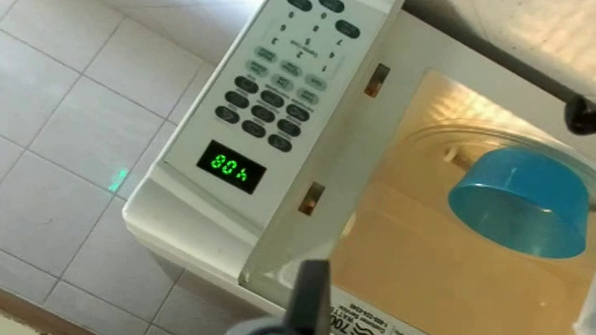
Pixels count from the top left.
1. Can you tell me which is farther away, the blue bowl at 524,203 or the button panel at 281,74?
The blue bowl is more distant.
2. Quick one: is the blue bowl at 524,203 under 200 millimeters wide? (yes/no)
yes
